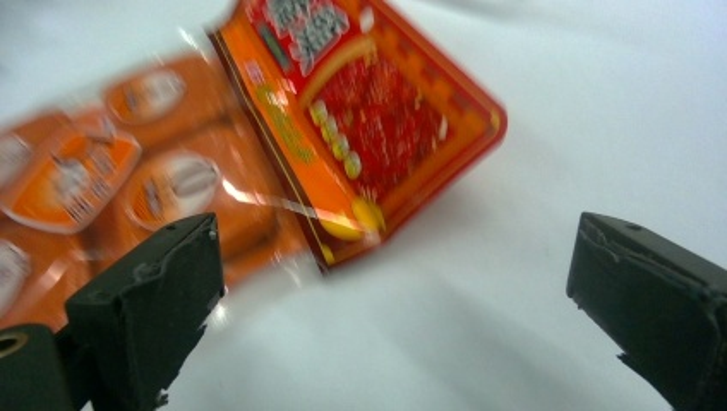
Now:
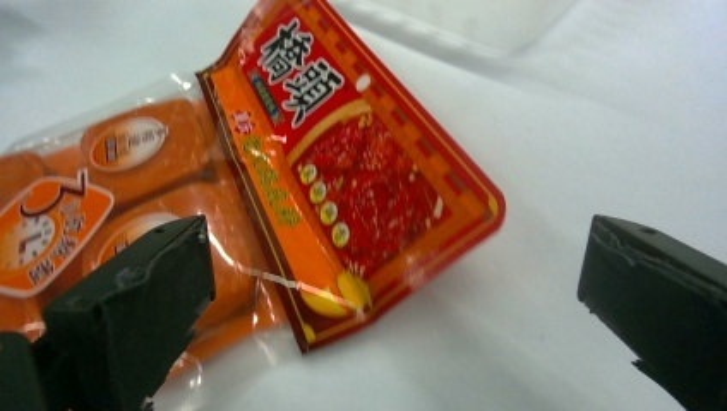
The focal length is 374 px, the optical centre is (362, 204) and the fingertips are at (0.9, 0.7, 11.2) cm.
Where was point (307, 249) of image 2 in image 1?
[323, 182]
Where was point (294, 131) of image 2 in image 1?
[304, 78]
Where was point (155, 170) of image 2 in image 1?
[175, 120]
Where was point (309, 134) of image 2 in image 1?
[319, 79]
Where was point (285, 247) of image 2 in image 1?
[302, 182]
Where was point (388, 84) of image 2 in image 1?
[391, 21]
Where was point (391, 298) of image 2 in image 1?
[403, 218]
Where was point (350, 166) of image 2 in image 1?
[359, 104]
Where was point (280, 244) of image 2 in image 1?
[298, 179]
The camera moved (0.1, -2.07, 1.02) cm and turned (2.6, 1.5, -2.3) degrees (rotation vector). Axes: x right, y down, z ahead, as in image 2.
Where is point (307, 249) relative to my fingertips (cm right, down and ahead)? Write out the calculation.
Same point in image 1: (323, 182)
Lens distortion: small
With the camera's turn undone = (323, 182) rotated by (-2.6, -1.5, 2.3) degrees = (314, 197)
Parallax in y = 197 − 249 = -52 px
Pixels from centre = 197 − 204 = -7 px
Depth = (focal length × move down − pixels from centre × move ahead) ÷ parallax = (374 × (-2.07) − (-7) × 1.02) ÷ (-52) = (-774.18 − (-7.14)) ÷ (-52) = -767.04 ÷ (-52) = 14.8 cm
Right of the camera = (x − centre x) × depth ÷ focal length = (307 − 362) × 14.8 ÷ 374 = -2.2 cm
Down from the camera = (y − centre y) × depth ÷ focal length = (249 − 204) × 14.8 ÷ 374 = 1.8 cm
Offset = (right, down, depth) − fingertips = (-2.2, 1.8, 14.8) − (0.9, 0.7, 11.2) = (-3.1, 1.1, 3.6) cm
Would closing now pinch that exact spot? no
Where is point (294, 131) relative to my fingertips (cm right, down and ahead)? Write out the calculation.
Same point in image 1: (304, 78)
Lens distortion: small
With the camera's turn undone = (304, 78) rotated by (-2.6, -1.5, 2.3) degrees = (300, 94)
Parallax in y = 94 − 131 = -37 px
Pixels from centre = 94 − 204 = -110 px
Depth = (focal length × move down − pixels from centre × move ahead) ÷ parallax = (374 × (-2.07) − (-110) × 1.02) ÷ (-37) = (-774.18 − (-112.2)) ÷ (-37) = -661.98 ÷ (-37) = 17.9 cm
Right of the camera = (x − centre x) × depth ÷ focal length = (294 − 362) × 17.9 ÷ 374 = -3.3 cm
Down from the camera = (y − centre y) × depth ÷ focal length = (131 − 204) × 17.9 ÷ 374 = -3.5 cm
Offset = (right, down, depth) − fingertips = (-3.3, -3.5, 17.9) − (0.9, 0.7, 11.2) = (-4.2, -4.2, 6.7) cm
Would closing now pinch that exact spot? no
